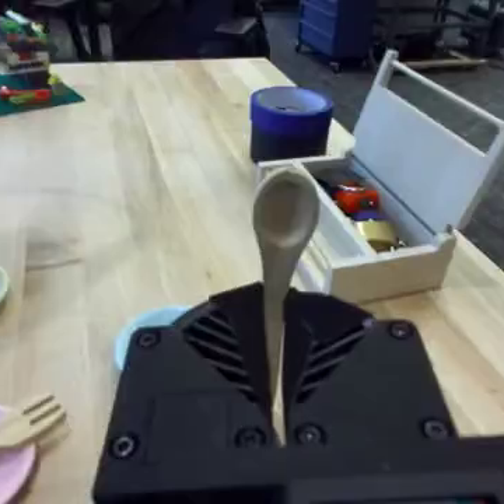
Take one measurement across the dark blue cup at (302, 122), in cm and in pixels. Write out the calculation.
Real size ≈ 9.1 cm
Edge pixels: (251, 124), (331, 121)
Size in the image = √((331 - 251)² + (124 - 121)²) = 80 px
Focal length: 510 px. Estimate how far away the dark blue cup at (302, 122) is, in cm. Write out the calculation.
Depth = focal length × real size / size in the image = 510 × 9.1 / 80 = 58.0 cm
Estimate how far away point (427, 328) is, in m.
0.399
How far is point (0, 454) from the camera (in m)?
0.277
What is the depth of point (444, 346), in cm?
38.4
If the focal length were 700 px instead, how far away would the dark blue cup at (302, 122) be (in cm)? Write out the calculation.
Depth = focal length × real size / size in the image = 700 × 9.1 / 80 = 79.6 cm
